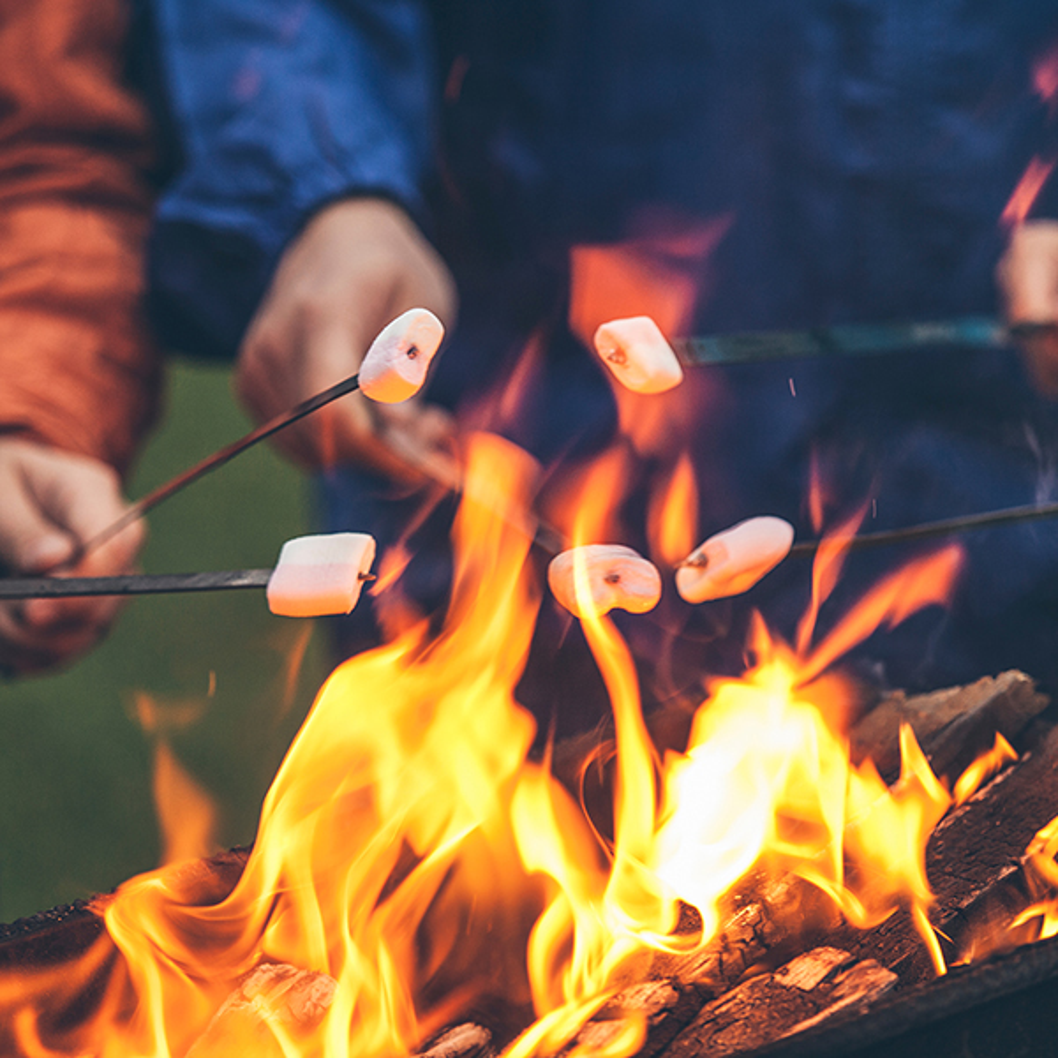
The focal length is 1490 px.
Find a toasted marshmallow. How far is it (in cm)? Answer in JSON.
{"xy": [734, 559], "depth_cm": 43.6}
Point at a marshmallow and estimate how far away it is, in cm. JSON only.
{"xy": [605, 579], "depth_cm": 42.8}
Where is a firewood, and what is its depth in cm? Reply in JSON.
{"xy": [949, 722], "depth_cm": 46.5}
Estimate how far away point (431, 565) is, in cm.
63.6
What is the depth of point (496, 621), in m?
0.505
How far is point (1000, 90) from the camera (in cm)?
59.5
